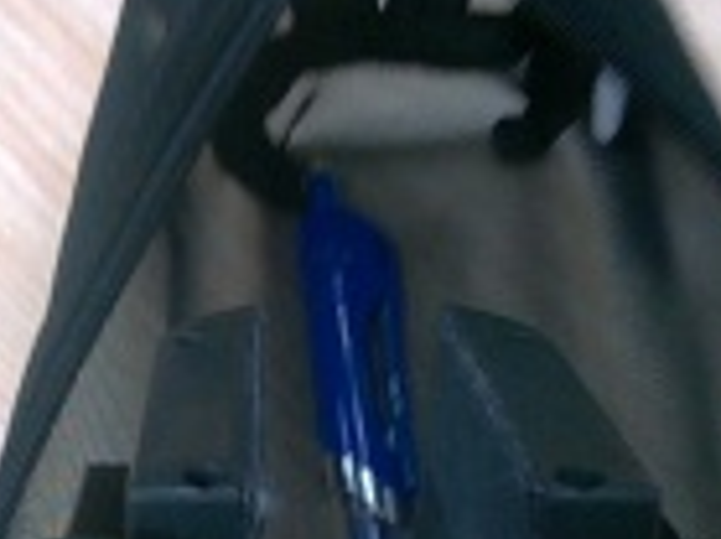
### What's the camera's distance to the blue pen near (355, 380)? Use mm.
181

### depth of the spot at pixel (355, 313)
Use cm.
19

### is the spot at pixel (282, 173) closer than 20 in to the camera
yes

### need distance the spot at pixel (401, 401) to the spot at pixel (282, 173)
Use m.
0.05

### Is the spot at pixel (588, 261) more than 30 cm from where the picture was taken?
no

